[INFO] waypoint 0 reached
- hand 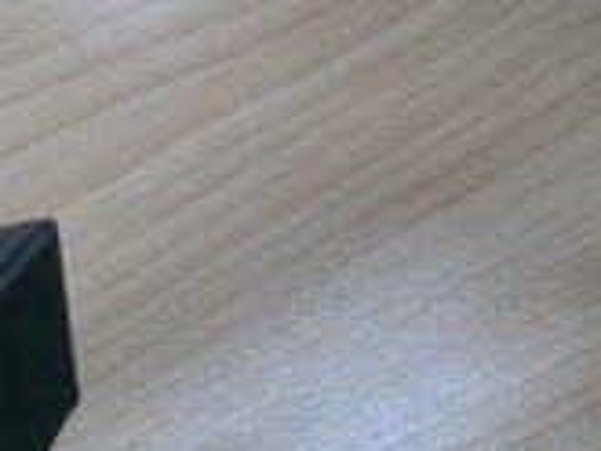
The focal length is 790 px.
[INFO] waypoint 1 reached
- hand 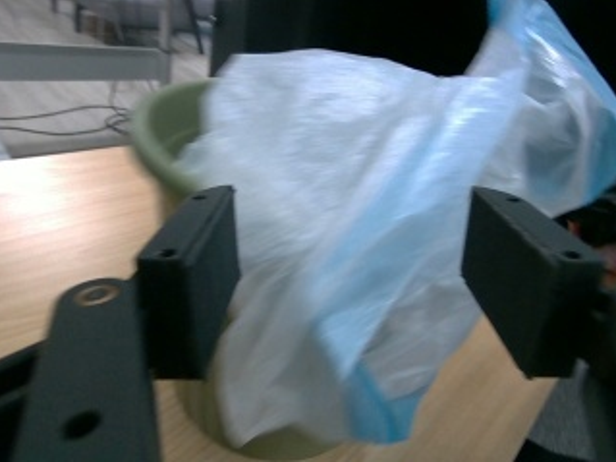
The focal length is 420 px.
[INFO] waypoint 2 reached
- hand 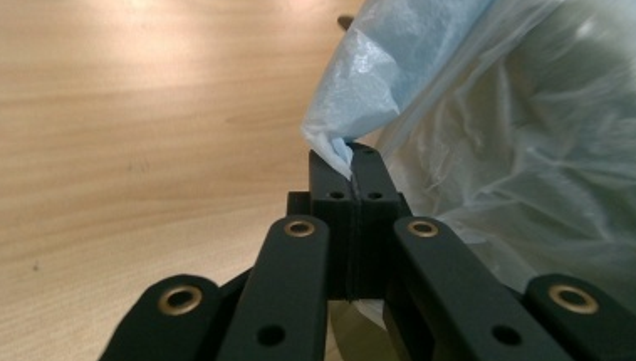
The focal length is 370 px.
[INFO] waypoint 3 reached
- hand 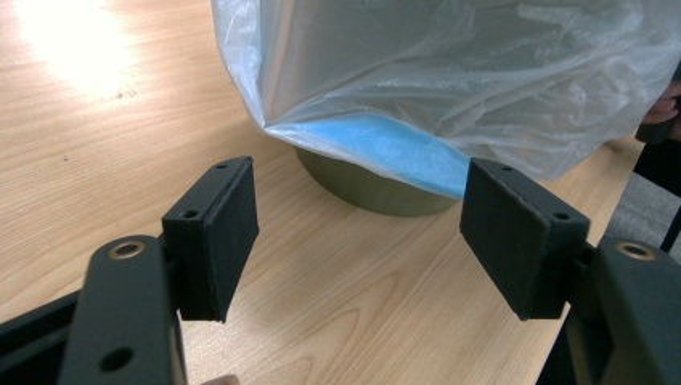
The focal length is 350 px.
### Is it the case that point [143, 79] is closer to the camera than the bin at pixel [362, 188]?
nope

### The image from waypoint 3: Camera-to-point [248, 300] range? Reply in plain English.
The distance between the lens and point [248, 300] is 201 millimetres.

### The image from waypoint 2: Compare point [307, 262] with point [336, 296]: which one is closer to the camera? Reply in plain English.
Looking at point [307, 262] and point [336, 296], the camera sits closer to point [307, 262].

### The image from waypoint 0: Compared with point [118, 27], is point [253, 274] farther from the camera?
nope

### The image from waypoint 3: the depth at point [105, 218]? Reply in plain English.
From where the picture was taken, point [105, 218] is about 216 millimetres away.

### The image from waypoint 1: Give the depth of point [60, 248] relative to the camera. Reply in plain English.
From where the picture was taken, point [60, 248] is about 411 millimetres away.

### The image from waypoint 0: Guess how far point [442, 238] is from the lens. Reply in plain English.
Point [442, 238] appears at a camera distance of 143 millimetres.

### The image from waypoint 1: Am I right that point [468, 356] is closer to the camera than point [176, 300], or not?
nope

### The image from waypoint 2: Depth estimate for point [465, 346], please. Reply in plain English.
The distance from the camera to point [465, 346] is 53 millimetres.

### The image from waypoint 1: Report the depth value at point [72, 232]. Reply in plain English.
Point [72, 232] is at a depth of 434 millimetres.

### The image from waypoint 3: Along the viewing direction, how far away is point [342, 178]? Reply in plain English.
In camera coordinates, point [342, 178] has a depth of 246 millimetres.

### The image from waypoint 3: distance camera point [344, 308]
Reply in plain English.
Seen from the camera, point [344, 308] lies at a depth of 209 millimetres.

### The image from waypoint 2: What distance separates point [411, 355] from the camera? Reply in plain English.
Point [411, 355] lies at roughly 71 millimetres from the camera.

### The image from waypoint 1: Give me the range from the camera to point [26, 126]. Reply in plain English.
Relative to the camera, point [26, 126] sits at a depth of 1897 millimetres.

